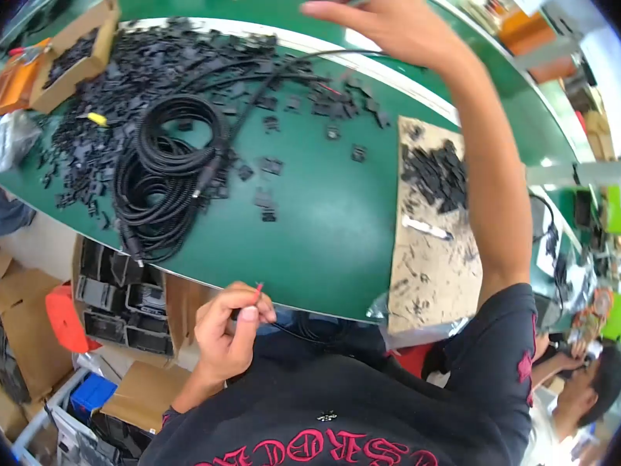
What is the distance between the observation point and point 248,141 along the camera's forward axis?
0.317 meters

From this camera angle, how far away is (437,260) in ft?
1.266

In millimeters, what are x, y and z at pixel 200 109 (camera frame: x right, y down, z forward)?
(-163, -183, 294)

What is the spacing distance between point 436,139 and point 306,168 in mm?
247

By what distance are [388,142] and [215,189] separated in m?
0.275

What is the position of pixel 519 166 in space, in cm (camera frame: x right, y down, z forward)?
(20.2, -6.4, 15.8)

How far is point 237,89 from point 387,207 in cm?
29.5

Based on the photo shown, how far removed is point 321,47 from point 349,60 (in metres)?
0.053

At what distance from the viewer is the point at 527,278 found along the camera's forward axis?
0.189 meters

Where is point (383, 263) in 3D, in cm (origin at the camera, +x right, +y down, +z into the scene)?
(11.8, 5.0, 37.1)

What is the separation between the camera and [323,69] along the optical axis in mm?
309

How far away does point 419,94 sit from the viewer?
1.191 feet

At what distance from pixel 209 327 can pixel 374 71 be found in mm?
450

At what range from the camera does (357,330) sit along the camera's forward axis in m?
0.444

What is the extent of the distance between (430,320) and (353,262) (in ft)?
0.666

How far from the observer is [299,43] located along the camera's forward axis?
1.021 feet

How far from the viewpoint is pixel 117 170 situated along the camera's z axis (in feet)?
0.801

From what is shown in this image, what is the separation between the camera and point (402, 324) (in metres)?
0.379
